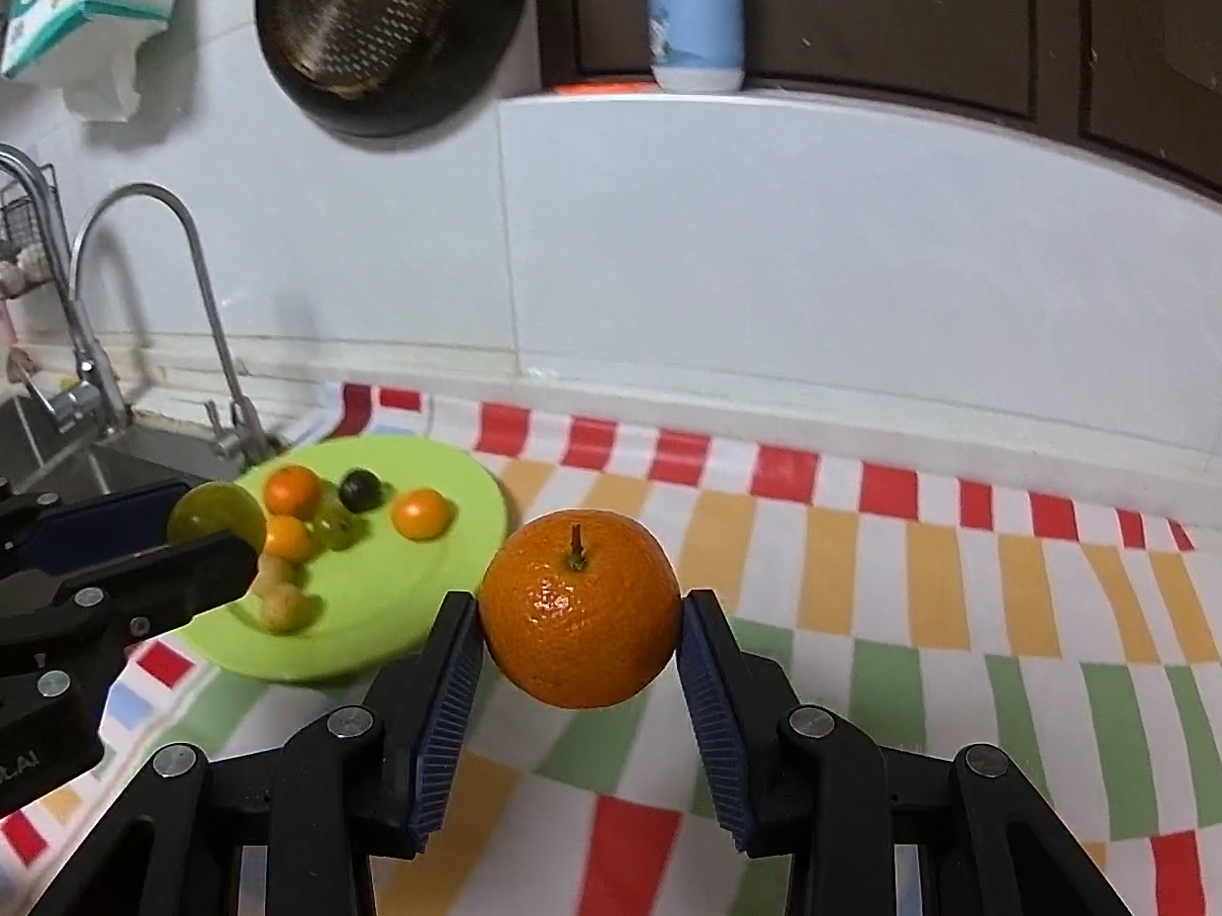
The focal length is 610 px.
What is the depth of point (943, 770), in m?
0.065
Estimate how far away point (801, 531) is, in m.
0.363
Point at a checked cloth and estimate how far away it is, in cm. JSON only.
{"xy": [916, 653], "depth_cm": 27.2}
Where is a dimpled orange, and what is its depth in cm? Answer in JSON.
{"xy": [580, 607], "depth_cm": 10.4}
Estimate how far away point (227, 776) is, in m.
0.066
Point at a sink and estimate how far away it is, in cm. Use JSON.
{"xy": [66, 455], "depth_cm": 52.5}
